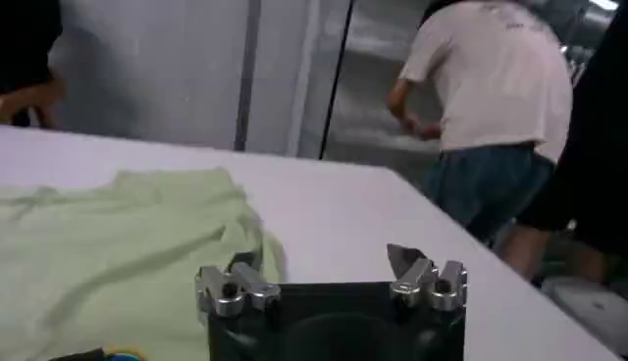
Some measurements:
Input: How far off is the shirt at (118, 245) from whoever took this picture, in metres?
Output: ~0.346 metres
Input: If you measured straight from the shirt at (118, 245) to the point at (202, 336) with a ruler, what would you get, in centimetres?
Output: ~15.6 centimetres
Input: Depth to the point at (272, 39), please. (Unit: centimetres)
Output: ~177.1 centimetres
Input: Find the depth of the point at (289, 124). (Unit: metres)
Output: ~1.965 metres
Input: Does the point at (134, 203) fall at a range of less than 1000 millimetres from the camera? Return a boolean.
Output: True
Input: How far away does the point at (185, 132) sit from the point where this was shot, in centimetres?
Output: ~185.9 centimetres
